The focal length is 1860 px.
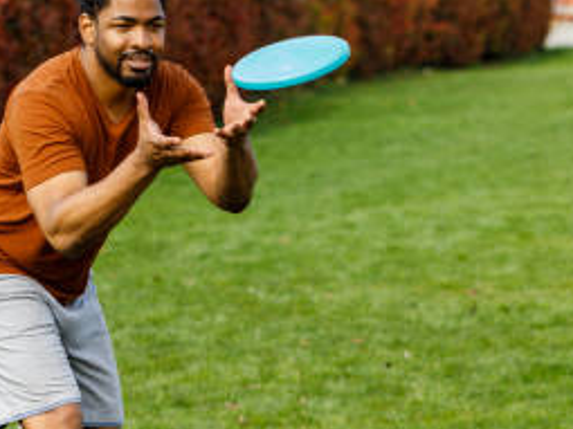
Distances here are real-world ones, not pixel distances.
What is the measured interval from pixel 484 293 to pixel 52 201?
6087mm

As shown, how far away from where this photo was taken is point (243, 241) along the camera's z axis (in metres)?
12.0

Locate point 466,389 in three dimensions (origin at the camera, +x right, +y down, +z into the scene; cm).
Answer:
(76, 74, 791)

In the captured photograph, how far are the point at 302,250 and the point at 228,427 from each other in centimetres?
440

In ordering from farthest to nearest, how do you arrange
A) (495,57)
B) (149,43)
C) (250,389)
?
(495,57), (250,389), (149,43)

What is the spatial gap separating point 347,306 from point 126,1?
5.61 m

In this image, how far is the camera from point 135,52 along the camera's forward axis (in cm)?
436

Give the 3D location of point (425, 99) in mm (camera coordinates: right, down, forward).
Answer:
(1718, -1413, 22949)

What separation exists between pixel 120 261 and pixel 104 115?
22.8 feet

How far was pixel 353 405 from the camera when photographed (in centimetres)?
765

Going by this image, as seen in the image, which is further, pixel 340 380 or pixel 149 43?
pixel 340 380

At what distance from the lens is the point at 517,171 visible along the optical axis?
1541 centimetres

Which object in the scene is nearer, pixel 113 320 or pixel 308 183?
pixel 113 320

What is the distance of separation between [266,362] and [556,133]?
10439 mm

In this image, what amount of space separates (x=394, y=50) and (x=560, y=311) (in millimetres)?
18738

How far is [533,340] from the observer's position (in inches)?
350

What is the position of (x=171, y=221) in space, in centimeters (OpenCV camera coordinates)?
(-80, 5, 1301)

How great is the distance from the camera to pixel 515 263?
36.0 ft

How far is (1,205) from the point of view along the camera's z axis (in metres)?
4.61

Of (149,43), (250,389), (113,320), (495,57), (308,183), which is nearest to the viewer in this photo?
(149,43)

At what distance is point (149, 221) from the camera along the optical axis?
13053mm

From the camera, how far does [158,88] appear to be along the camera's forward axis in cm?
453

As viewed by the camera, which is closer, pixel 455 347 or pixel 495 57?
pixel 455 347
